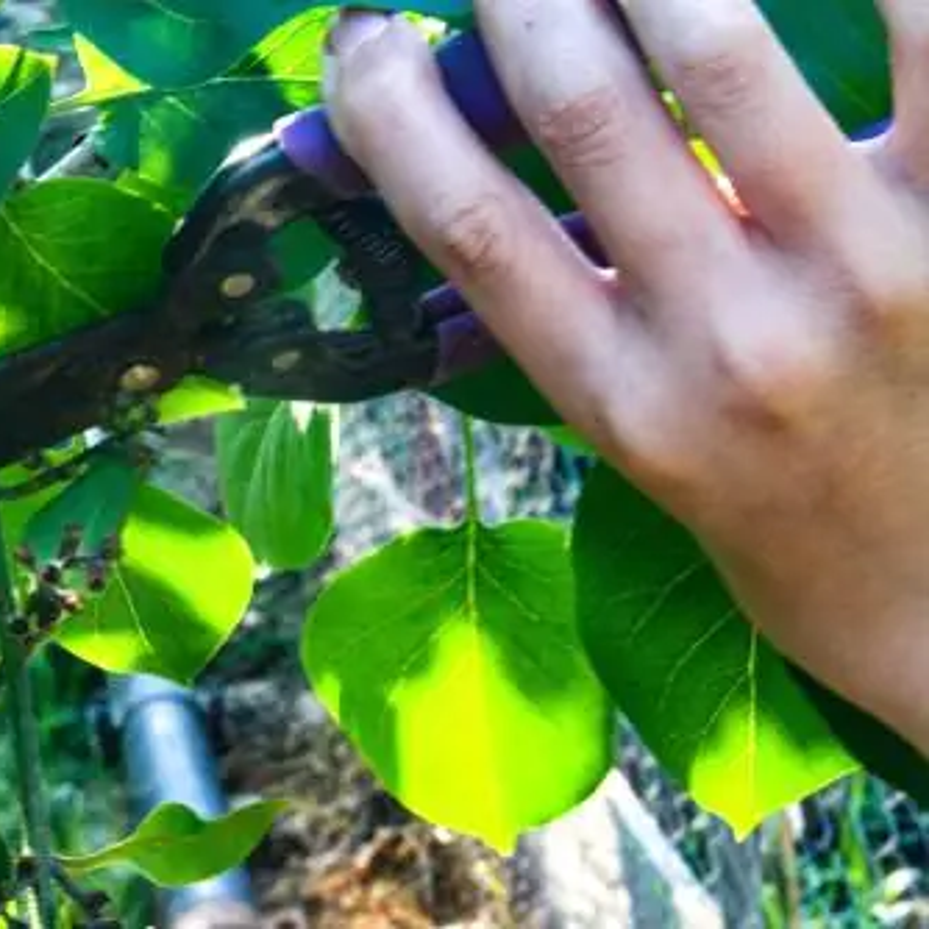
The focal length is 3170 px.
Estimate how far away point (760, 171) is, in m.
0.459
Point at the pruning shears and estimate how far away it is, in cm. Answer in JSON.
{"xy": [218, 310], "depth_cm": 54.4}
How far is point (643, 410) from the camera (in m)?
0.470
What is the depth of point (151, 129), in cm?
58.0
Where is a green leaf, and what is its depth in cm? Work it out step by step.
Pixel: (693, 663)
Opposite edges: (582, 493), (785, 805)
Size in pixels = √((785 - 582)² + (805 - 493)²) = 372 px
Actual size ≈ 7.1 cm
Depth = focal length · actual size / size in pixels = 3170 · 7.1 / 372 = 60.5 cm
